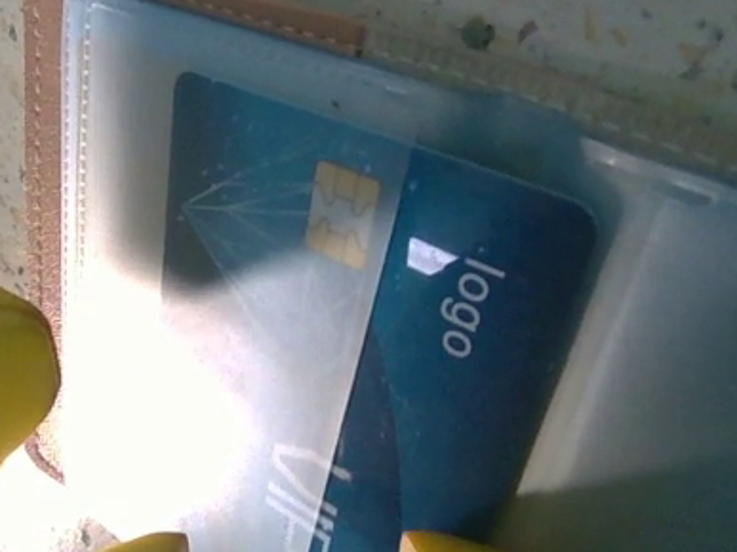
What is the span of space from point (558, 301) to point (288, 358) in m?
0.037

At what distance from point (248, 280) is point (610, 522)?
0.172 ft

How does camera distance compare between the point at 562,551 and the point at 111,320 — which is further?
the point at 111,320

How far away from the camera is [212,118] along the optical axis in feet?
0.321

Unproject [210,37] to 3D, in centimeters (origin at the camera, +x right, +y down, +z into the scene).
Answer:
(-2.1, -3.1, 9.6)

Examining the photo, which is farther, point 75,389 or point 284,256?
point 75,389

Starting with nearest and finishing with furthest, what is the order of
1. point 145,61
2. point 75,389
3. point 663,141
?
point 663,141
point 145,61
point 75,389

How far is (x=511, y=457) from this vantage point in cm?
8.8

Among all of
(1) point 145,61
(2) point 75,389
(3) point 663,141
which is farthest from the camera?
(2) point 75,389

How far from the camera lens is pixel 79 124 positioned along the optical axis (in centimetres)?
11.6

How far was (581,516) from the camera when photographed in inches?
3.39

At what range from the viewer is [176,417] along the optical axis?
0.117m

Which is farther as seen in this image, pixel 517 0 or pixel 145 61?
pixel 145 61

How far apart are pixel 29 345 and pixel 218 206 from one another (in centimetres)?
3.3

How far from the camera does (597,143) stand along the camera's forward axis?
0.252 feet

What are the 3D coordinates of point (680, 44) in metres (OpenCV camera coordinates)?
(0.029, -0.022, 0.074)

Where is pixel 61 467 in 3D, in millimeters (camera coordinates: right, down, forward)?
(-65, 41, 151)

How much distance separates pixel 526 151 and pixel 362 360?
3.1 cm

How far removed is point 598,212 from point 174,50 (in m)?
0.059

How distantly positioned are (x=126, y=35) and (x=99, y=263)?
3.6 centimetres

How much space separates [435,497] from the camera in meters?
0.093

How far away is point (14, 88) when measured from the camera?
127mm

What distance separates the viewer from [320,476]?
0.101 metres
